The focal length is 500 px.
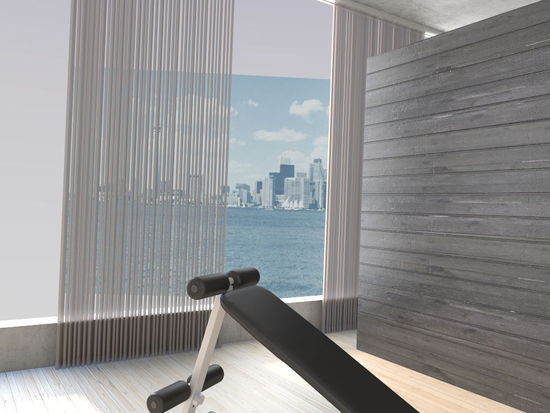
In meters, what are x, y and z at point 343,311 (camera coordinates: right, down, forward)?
(0.58, 0.89, 4.21)

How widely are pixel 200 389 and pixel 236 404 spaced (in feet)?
1.90

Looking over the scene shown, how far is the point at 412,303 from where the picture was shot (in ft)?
10.6

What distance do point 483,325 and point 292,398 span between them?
1.15 metres

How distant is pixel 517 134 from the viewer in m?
2.68

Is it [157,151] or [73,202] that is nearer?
[73,202]

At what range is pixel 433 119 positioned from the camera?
3144mm

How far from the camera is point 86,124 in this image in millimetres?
3034

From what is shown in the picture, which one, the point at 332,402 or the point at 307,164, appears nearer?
the point at 332,402

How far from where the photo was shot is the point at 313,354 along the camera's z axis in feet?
5.76

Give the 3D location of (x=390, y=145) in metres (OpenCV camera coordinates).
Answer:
(0.80, -0.43, 3.44)

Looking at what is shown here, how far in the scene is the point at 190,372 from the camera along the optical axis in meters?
3.00

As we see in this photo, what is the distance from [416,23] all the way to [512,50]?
203 cm

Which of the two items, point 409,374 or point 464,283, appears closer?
point 464,283

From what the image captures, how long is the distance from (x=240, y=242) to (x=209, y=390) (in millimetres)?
30114

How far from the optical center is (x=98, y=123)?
121 inches

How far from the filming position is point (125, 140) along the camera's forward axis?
3160 mm

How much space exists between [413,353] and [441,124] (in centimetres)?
147

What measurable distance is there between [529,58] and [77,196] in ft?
8.79

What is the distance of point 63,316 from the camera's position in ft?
9.87

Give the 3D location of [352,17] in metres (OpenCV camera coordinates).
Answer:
(0.65, -1.59, 4.19)

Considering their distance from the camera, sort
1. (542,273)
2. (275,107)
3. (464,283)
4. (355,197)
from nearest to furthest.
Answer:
(542,273) → (464,283) → (355,197) → (275,107)

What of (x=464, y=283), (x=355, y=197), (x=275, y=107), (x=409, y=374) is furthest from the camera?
(x=275, y=107)
